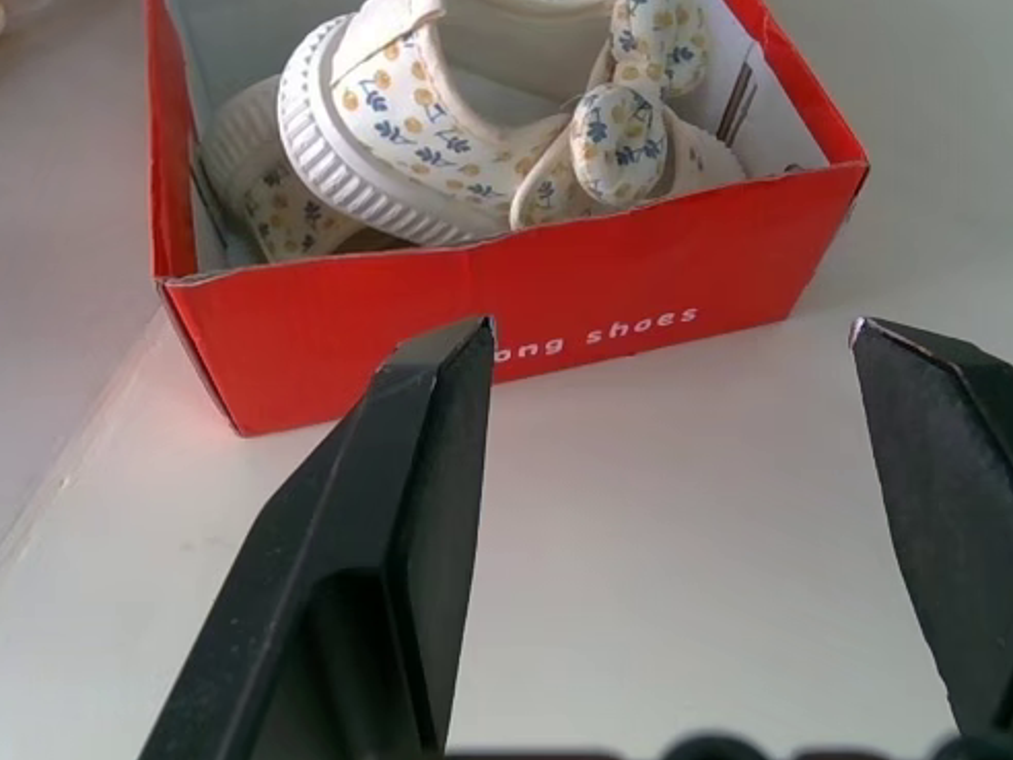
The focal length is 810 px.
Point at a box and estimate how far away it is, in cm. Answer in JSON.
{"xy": [287, 340], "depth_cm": 21.4}
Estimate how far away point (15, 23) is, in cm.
33.9
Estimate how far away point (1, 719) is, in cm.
19.2
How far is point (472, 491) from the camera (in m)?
0.083
